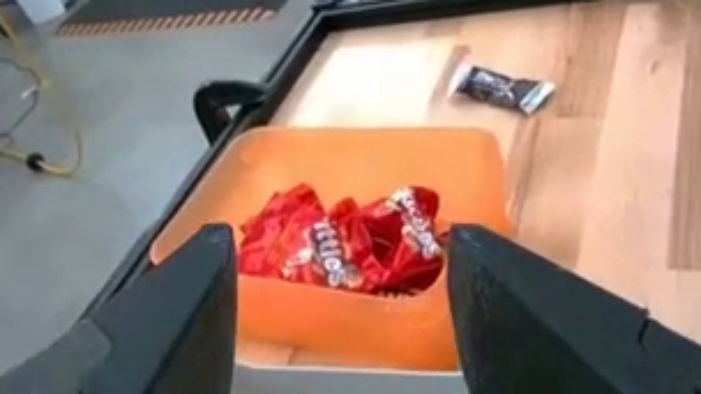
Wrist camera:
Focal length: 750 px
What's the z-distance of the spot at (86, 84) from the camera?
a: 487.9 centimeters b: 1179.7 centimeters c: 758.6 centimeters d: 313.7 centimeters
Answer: d
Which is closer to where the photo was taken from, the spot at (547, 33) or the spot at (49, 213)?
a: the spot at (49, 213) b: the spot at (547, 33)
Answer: b
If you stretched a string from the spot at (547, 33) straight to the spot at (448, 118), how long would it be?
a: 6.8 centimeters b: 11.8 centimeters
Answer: b
